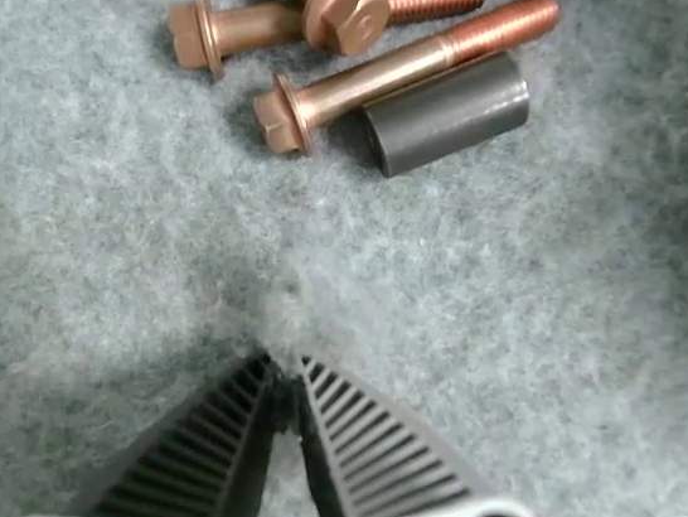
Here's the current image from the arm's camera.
Q1. Camera-to-dark grey cylindrical sleeve at (447, 112) range? No need to be exact. Write numbers in words.
A1. Thirteen centimetres.

Q2. what's the real distance the dark grey cylindrical sleeve at (447, 112) to the spot at pixel (325, 162)
No need to be exact. Write numbers in words.
A2. Three centimetres.

Q3. Which of the spot at pixel (349, 455) or the spot at pixel (325, 162) is the shorter distance from the camera?
A3. The spot at pixel (349, 455).

Q4. Using depth, how far is the spot at pixel (301, 24) from the spot at pixel (116, 47)? No need to be exact. Write numbers in words.
A4. Four centimetres.

Q5. Compute the depth of the spot at pixel (604, 390) in camera coordinates. No need to be exact. Write numbers in words.
A5. Thirteen centimetres.

Q6. Tell me the distance between the spot at pixel (604, 390) and the spot at pixel (349, 455). No need to be exact. Write numbers in words.
A6. Seven centimetres.

